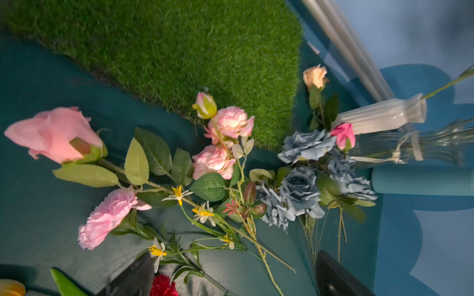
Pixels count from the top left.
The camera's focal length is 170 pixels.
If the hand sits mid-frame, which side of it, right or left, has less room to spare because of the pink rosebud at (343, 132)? right
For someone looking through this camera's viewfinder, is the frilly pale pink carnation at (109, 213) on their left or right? left
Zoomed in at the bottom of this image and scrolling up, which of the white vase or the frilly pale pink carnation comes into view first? the frilly pale pink carnation
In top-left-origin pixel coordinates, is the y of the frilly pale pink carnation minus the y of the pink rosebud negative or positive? positive
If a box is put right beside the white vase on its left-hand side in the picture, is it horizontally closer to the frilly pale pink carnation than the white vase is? yes
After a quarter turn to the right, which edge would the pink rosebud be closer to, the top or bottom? bottom
